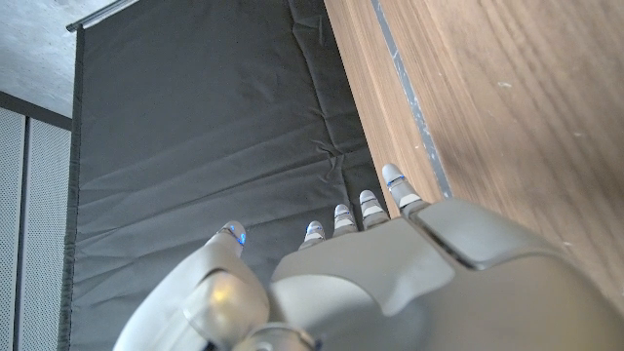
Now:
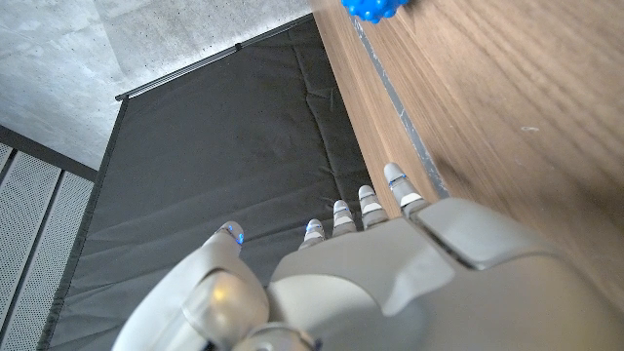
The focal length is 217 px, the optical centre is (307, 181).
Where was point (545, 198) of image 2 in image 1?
[505, 145]
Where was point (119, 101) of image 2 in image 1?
[72, 33]
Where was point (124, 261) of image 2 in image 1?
[124, 208]
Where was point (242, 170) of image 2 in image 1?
[229, 113]
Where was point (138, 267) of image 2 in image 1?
[140, 213]
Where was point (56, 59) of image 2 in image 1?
out of view
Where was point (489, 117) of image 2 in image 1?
[474, 69]
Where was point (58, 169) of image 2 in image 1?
[22, 116]
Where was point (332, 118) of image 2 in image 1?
[322, 53]
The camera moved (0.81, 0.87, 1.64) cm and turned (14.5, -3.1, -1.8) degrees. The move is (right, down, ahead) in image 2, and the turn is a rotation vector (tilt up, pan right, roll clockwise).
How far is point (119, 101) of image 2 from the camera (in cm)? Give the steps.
Match in image 1: (72, 33)
Lens distortion: small, but non-square pixels can throw off triangulation
Estimated depth ≈ 100.2 cm
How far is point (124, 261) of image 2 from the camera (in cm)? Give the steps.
Match in image 1: (124, 208)
Lens distortion: small
With the camera's turn undone = (124, 208) rotated by (-14.5, 3.1, 1.8) degrees = (131, 258)
Parallax in x = 131 − 124 = 7 px, too small to triangulate
Estimated depth ≈ 57.6 cm
